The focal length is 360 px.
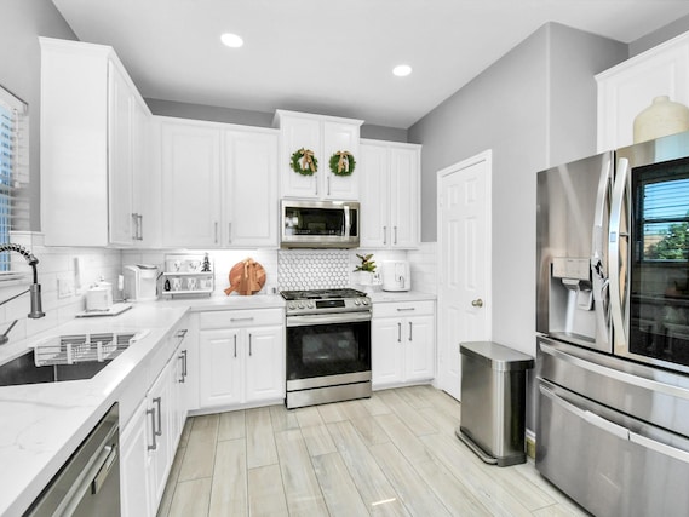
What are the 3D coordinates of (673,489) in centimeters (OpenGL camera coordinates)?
(133, -93, -140)

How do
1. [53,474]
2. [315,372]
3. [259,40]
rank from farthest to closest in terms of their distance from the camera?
[315,372] → [259,40] → [53,474]

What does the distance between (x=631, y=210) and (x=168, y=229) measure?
326 cm

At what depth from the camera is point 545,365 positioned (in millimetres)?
2032

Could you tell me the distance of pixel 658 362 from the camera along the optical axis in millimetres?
1482

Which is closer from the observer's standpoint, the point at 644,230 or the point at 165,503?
the point at 644,230

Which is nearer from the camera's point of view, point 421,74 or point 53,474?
point 53,474

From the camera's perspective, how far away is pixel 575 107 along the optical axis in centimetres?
226

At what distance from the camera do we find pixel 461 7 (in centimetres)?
211

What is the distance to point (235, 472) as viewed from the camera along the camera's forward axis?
7.25ft

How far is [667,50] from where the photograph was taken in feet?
6.26

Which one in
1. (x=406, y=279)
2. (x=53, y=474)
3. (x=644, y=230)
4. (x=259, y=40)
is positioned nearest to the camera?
(x=53, y=474)

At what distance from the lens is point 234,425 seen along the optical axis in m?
2.80

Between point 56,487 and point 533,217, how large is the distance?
2.54m

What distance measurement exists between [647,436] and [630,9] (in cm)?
235

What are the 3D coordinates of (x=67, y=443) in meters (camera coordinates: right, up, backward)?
(-0.65, -0.43, -0.86)

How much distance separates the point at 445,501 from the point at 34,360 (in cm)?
213

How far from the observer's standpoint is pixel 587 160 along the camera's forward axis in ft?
5.82

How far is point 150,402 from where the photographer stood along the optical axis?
1654 millimetres

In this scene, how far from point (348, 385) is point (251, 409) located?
853 mm

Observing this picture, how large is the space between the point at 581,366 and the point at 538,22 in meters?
2.10

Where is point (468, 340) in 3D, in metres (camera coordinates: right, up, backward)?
(1.06, -0.70, -3.02)

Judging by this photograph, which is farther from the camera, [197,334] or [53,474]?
[197,334]
